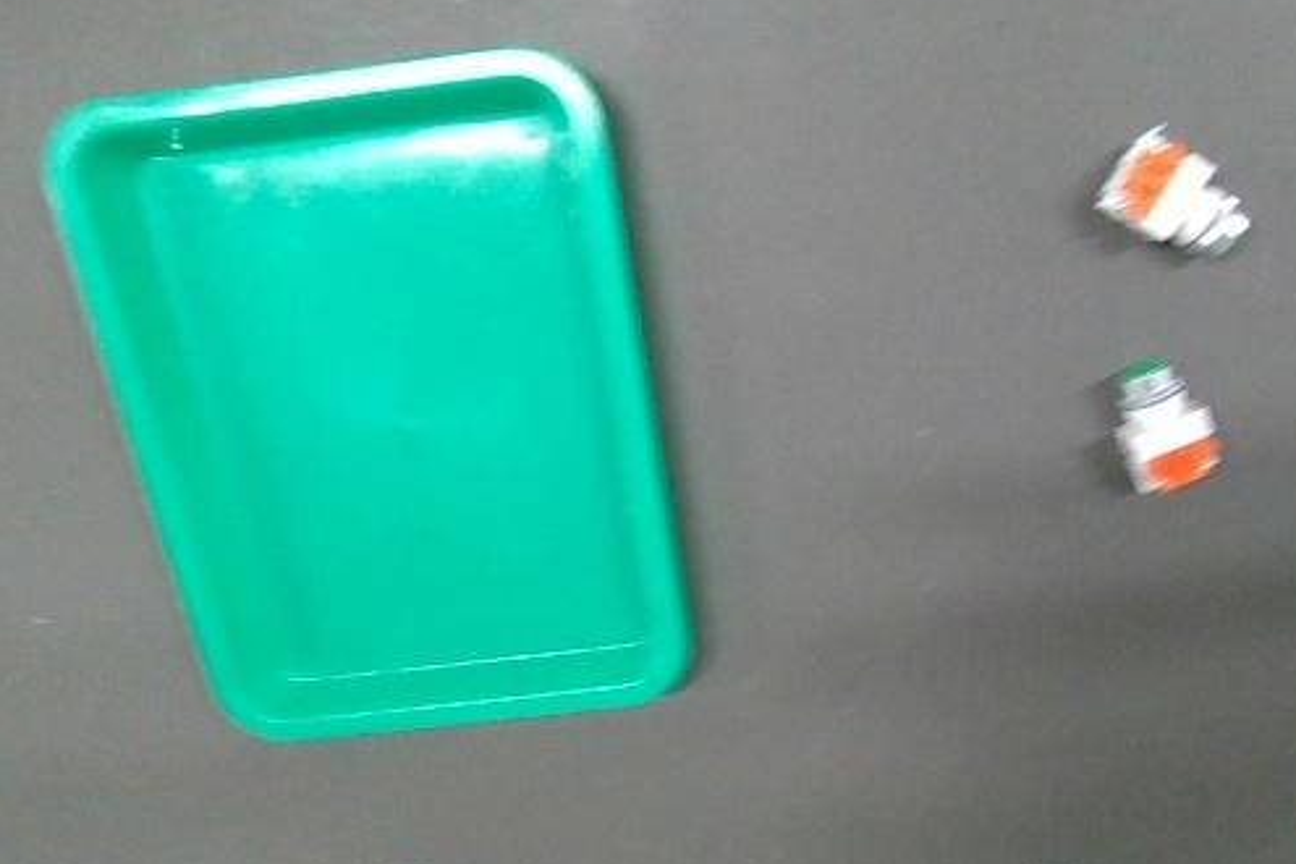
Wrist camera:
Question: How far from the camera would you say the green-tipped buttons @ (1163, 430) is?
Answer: Approximately 51.0 cm.

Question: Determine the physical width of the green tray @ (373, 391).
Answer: My estimate is 26.8 cm.

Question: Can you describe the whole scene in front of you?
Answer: I see a plain dark grey surface with an empty green rectangular tray with rounded corners on the left. On the right are two small white and orange parts that look like push-button switches, one above the other. The picture is a little blurry.

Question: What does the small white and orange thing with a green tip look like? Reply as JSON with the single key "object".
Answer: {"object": "push-button switch"}

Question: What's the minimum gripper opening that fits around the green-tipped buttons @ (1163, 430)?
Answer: About 4.7 cm.

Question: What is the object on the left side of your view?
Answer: An empty green tray

